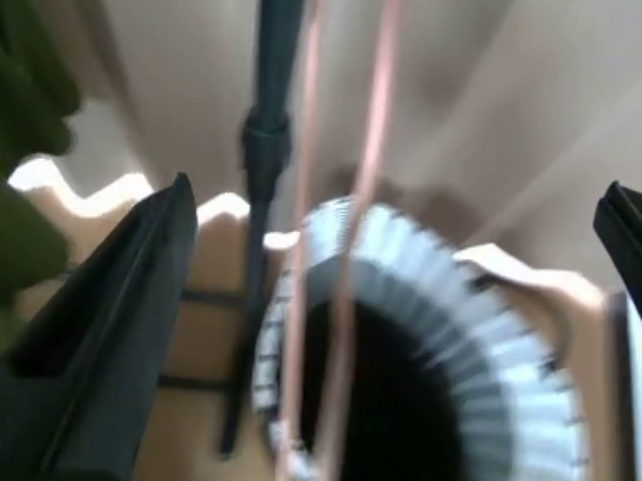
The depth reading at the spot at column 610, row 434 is 110.9 cm.
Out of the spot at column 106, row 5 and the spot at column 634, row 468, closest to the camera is the spot at column 106, row 5.
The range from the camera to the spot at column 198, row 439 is 100.3 cm.
